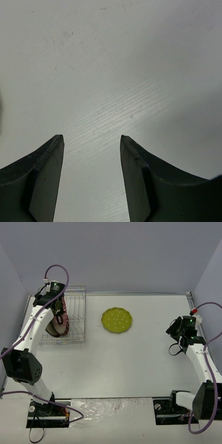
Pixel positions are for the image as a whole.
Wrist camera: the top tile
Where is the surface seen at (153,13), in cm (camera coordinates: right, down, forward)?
(5.3, -12.2, 26.2)

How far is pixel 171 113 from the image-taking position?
25.9 centimetres

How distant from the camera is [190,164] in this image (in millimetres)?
255

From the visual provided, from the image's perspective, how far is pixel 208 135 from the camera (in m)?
0.248

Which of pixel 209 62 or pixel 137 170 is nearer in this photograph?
pixel 137 170

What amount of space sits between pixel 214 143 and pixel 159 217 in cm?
21.0

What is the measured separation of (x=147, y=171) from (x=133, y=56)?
21.1cm

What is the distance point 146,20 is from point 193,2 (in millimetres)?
55

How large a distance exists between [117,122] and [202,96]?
107 mm

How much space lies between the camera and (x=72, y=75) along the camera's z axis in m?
0.299

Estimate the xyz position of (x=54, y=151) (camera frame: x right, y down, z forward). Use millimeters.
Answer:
(-31, 22, 112)

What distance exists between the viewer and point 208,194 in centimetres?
4.3

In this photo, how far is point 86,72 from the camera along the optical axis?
0.958 feet

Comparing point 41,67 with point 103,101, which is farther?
point 41,67

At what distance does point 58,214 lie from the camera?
12.37 inches

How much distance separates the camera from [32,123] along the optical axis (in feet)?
1.061

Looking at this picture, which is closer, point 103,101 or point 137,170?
point 137,170
